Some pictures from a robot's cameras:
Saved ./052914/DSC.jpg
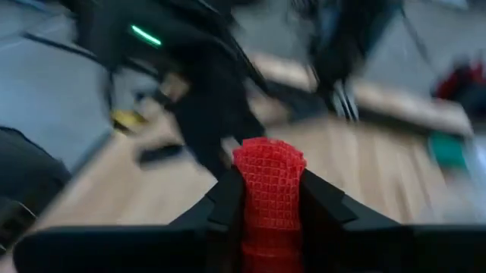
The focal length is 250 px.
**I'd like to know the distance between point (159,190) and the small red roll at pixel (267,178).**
around 33.0 centimetres

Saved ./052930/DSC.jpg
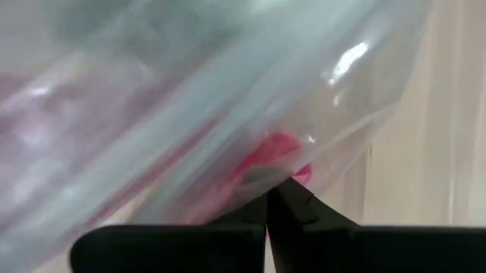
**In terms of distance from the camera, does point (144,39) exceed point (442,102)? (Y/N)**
N

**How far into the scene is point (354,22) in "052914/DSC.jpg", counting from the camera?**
around 42.2 centimetres

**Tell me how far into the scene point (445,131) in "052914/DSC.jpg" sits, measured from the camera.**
around 54.5 centimetres

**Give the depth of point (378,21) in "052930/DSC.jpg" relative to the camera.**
around 16.0 centimetres

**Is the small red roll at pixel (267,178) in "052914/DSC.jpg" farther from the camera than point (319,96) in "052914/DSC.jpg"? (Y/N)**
N

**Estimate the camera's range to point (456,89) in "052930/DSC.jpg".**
around 17.2 centimetres

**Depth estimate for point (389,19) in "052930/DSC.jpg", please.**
around 16.1 centimetres

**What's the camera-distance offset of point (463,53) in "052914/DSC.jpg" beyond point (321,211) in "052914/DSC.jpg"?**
around 276.6 centimetres

